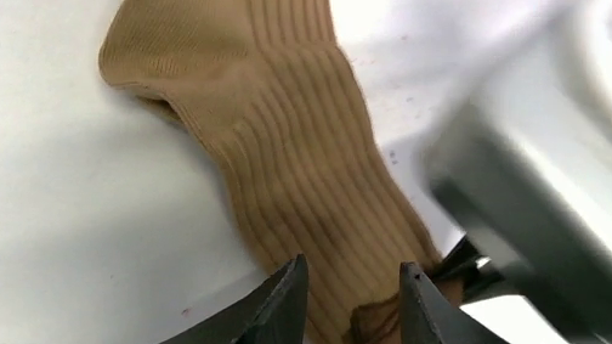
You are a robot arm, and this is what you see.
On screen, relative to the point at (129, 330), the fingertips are higher.
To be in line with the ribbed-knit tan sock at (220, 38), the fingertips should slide 4.5 cm to the left.
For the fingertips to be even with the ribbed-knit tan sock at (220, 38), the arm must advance 6.2 cm.
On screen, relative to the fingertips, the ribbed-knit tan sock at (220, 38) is higher.
